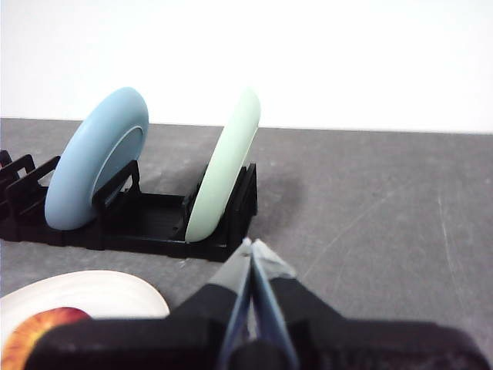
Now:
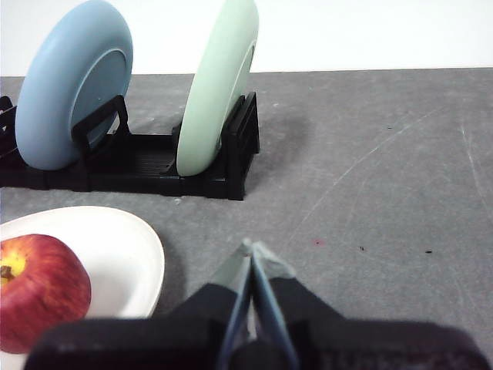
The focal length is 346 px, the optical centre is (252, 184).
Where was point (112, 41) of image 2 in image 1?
[133, 121]
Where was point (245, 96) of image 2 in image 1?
[246, 168]
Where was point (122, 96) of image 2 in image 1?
[136, 160]
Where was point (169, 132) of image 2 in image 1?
[176, 192]
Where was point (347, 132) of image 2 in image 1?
[336, 198]
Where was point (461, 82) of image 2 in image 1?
[441, 149]
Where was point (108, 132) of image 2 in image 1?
[121, 190]
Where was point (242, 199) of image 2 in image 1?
hidden
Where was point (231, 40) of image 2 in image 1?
[238, 138]
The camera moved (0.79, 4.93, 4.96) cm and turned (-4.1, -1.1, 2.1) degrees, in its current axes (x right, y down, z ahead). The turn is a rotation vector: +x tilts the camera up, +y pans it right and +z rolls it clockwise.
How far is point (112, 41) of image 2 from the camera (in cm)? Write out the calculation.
In image 1: (133, 121)
Lens distortion: small
Corrected for the turn = (133, 121) rotated by (4.1, 1.1, -2.1) degrees = (136, 100)
Parallax in y = 100 - 41 = 59 px
Pixels from centre = 100 - 184 = -84 px
Depth = (focal length * move down - pixels from centre * move ahead) / parallax = (346 * 4.93 - (-84) * 4.96) / 59 = (1705.78 - (-416.64)) / 59 = 2122.42 / 59 = 36.0 cm
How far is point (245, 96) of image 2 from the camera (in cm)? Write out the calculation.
In image 1: (246, 168)
Lens distortion: small
Corrected for the turn = (246, 168) rotated by (4.1, 1.1, -2.1) degrees = (252, 143)
Parallax in y = 143 - 96 = 47 px
Pixels from centre = 143 - 184 = -41 px
Depth = (focal length * move down - pixels from centre * move ahead) / parallax = (346 * 4.93 - (-41) * 4.96) / 47 = (1705.78 - (-203.36)) / 47 = 1909.14 / 47 = 40.6 cm
